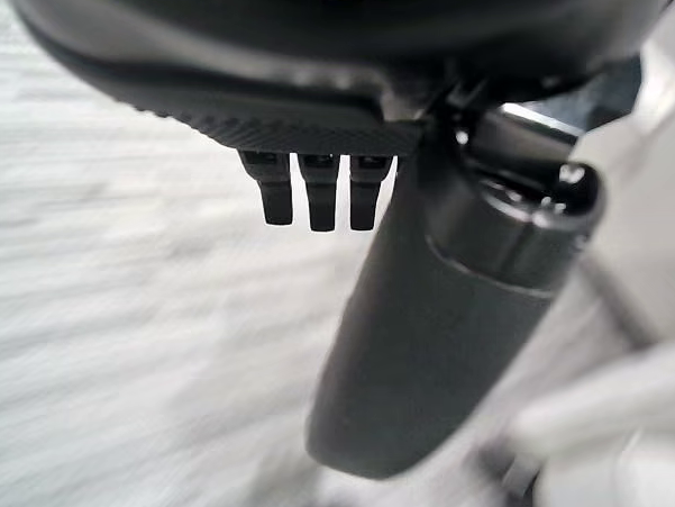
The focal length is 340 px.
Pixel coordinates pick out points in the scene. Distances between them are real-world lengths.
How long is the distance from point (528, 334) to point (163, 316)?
0.644 m

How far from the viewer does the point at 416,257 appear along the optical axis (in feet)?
0.191

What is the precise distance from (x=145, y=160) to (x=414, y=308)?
2.840ft

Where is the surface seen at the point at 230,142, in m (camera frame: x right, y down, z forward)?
(-0.023, -0.024, 0.076)

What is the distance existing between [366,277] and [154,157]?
2.816ft

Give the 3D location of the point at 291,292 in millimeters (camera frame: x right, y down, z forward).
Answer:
(-95, 82, 711)

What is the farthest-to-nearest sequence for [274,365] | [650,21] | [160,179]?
[160,179], [274,365], [650,21]

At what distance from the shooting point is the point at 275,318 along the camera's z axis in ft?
2.188

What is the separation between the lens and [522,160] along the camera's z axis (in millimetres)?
52

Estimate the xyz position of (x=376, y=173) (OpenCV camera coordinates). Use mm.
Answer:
(14, -29, 123)

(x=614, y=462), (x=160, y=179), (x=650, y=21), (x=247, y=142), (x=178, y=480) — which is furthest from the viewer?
(x=160, y=179)

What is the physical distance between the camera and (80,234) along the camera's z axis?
2.084ft

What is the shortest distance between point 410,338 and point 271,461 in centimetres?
56.4

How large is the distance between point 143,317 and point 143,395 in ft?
0.423

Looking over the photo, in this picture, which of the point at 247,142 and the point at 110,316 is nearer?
the point at 247,142

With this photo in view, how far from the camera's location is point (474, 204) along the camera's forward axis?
5.0cm

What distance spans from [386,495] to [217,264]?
0.514 m

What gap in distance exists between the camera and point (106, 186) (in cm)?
70.9

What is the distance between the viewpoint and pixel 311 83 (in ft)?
0.166

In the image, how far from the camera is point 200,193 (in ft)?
2.540

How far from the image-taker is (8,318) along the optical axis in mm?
525

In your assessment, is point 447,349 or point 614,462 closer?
point 447,349

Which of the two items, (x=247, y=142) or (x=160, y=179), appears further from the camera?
(x=160, y=179)
